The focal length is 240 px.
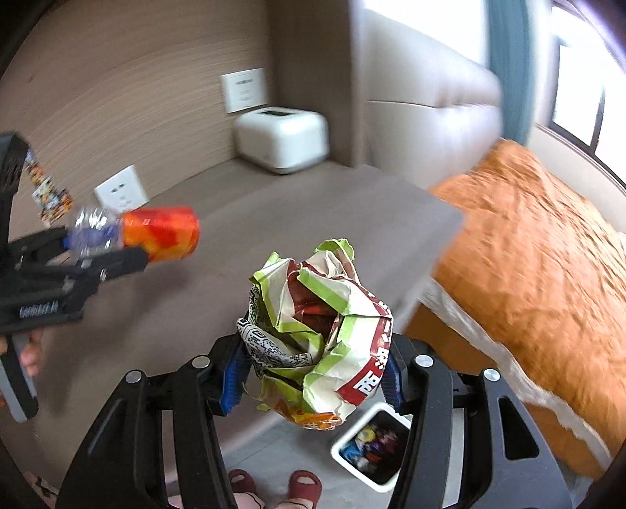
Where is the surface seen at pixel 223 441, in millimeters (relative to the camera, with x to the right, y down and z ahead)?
(-66, 138, 133)

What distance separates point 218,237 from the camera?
0.291 metres

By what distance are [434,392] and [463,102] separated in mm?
1049

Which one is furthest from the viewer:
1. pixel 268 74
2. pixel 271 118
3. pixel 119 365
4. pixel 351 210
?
pixel 268 74

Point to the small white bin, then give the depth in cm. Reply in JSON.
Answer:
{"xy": [371, 446], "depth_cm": 61.9}

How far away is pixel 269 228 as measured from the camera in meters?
0.296

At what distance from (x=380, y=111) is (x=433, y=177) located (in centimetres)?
28.7

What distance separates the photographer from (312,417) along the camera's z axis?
0.216ft

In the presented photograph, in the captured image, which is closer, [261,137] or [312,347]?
[312,347]

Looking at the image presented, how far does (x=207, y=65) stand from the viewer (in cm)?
30.7

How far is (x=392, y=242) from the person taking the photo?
266 mm

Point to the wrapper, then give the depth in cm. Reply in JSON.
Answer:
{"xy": [317, 332], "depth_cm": 8.2}

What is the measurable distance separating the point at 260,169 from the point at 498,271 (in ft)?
2.212

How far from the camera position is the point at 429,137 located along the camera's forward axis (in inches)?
22.10

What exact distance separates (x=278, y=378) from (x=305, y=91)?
17.90 inches

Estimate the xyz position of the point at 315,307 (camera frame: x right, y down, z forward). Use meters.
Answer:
(0.001, 0.018, 0.085)

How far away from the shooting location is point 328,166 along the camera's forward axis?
40.8cm

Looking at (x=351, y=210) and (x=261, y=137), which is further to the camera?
(x=261, y=137)

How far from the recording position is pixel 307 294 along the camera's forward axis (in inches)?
3.45
